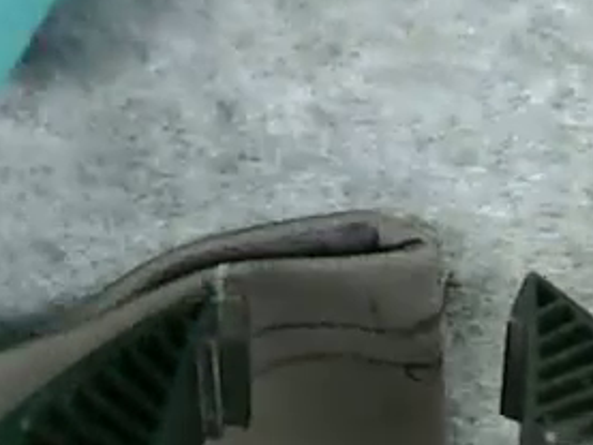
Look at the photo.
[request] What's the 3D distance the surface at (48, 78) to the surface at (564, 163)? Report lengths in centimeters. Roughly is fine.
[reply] Somewhere around 7 cm.
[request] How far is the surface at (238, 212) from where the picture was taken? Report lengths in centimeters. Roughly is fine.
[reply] Its depth is about 14 cm.
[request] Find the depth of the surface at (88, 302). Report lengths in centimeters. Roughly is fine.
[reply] I'd say 15 cm.
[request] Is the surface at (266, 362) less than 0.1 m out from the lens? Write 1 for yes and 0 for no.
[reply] 0
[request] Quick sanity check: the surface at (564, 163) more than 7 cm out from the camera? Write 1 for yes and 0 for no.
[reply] 1
